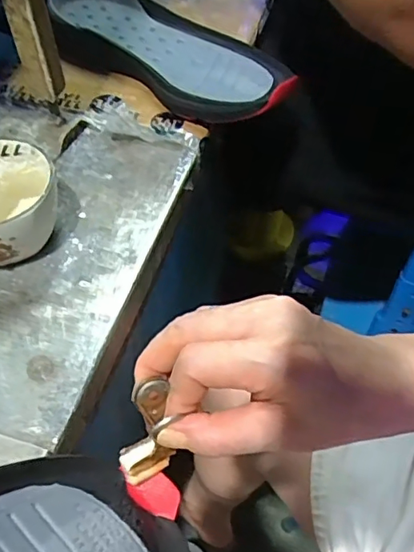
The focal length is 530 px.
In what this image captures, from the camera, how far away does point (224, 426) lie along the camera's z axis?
237 mm

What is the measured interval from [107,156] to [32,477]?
372 millimetres

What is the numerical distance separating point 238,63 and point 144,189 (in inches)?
7.77

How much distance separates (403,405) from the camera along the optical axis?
0.252 metres

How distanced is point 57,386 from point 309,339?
22.0 centimetres

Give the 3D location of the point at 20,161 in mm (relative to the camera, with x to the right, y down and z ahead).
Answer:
(-157, -96, 441)

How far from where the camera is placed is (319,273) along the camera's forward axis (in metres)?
1.261

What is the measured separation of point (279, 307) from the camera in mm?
234

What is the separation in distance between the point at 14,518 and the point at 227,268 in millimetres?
1182

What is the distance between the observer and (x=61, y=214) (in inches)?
19.02

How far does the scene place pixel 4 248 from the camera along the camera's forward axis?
0.413m

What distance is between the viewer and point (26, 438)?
13.84 inches

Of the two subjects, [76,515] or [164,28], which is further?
[164,28]

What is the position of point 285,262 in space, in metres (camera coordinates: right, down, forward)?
(0.199, -0.032, 1.367)

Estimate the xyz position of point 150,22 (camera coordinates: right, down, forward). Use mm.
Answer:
(-68, -298, 634)

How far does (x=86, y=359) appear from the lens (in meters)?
0.389

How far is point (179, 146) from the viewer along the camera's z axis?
0.540 metres

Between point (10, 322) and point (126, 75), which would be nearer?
point (10, 322)

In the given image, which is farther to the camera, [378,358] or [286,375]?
[378,358]

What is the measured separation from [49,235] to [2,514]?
28.8 centimetres

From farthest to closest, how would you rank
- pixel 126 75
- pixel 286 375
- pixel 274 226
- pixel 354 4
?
pixel 274 226 → pixel 126 75 → pixel 354 4 → pixel 286 375

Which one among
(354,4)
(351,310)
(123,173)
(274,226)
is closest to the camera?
(354,4)

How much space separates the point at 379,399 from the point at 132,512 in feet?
0.430
